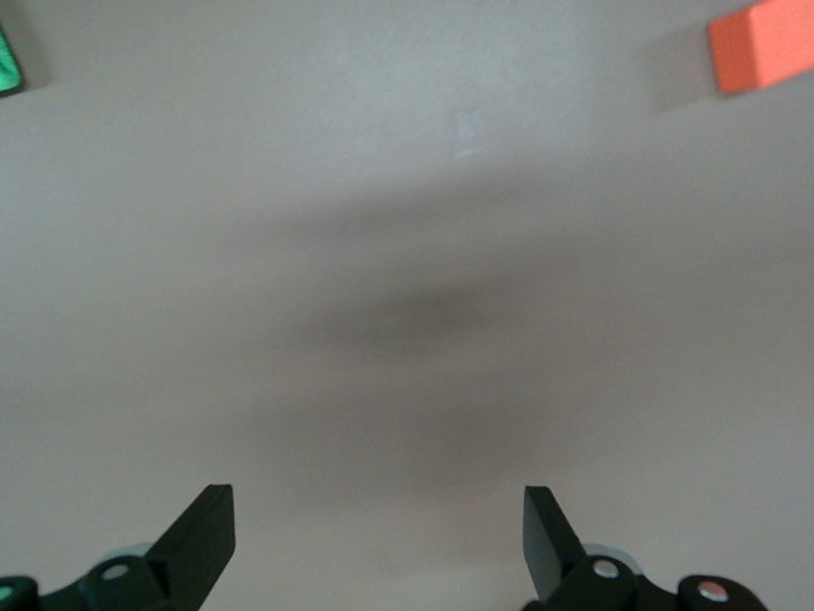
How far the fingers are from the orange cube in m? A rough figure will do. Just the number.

0.36

